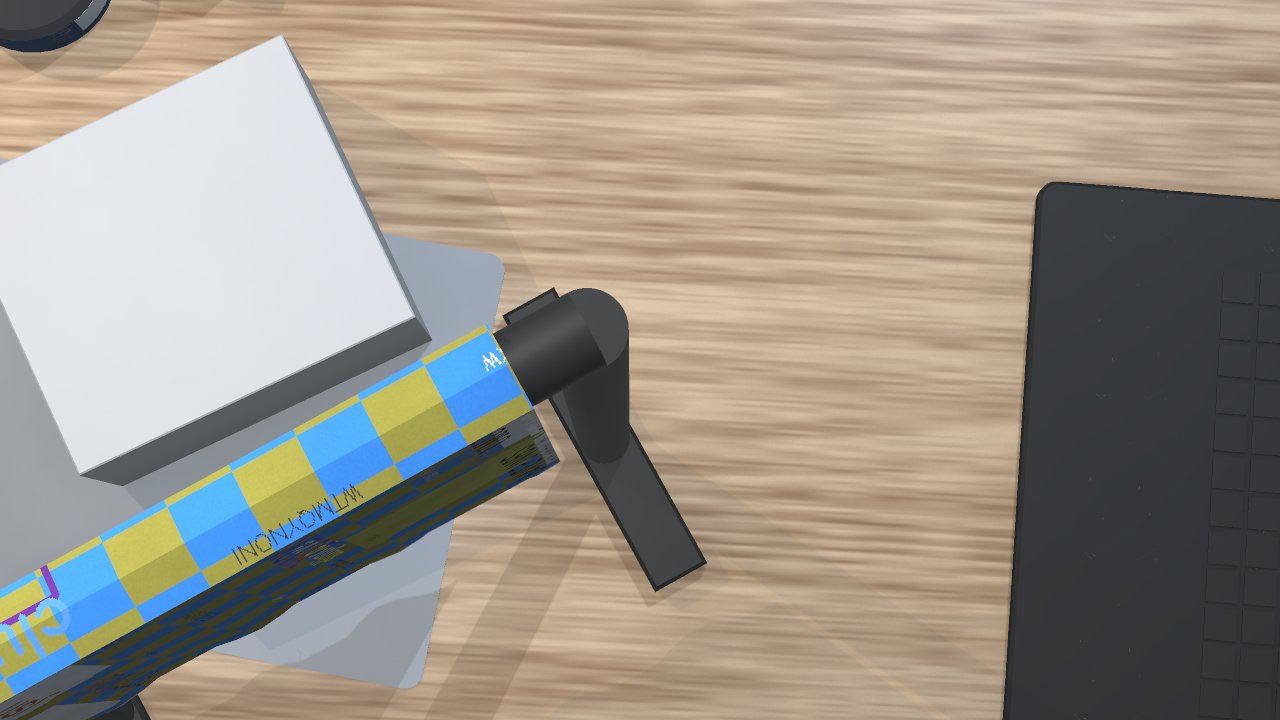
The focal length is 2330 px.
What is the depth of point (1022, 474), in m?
1.174
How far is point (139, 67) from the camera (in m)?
1.206
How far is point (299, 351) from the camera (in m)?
1.093
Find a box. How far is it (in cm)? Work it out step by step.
Location: (195, 266)
Opposite edges: (20, 344), (359, 185)
Size in the image = sqrt((359 - 20)^2 + (344 - 185)^2) = 374 px
True size: about 17.5 cm
Depth = focal length * true size / size in the image = 2330 * 17.5 / 374 = 109.0 cm
